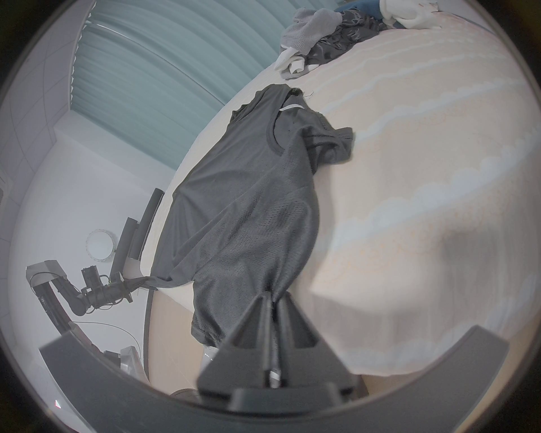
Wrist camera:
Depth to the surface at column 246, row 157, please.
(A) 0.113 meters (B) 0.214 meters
B
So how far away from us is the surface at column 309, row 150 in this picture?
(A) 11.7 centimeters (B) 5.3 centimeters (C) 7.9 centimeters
A
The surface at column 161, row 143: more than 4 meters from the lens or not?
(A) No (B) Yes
A
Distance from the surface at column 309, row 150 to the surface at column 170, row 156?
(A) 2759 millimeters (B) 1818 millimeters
A
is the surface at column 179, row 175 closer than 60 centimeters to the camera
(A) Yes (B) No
B
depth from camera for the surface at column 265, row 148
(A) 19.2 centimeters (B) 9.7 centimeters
A
